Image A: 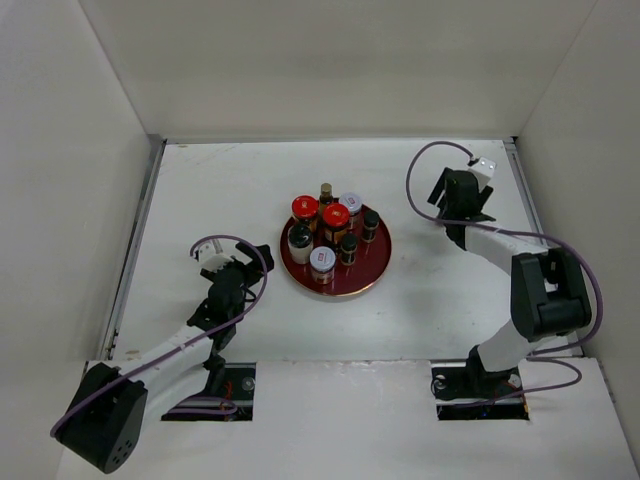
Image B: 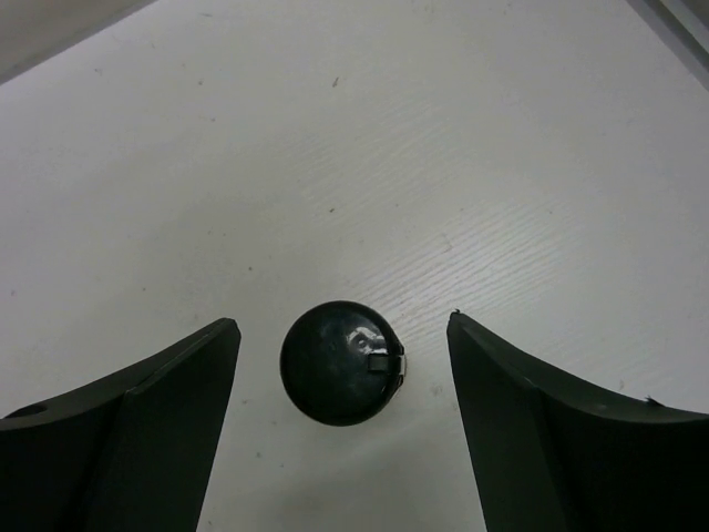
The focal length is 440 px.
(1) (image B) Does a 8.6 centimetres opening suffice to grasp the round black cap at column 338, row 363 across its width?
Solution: Yes.
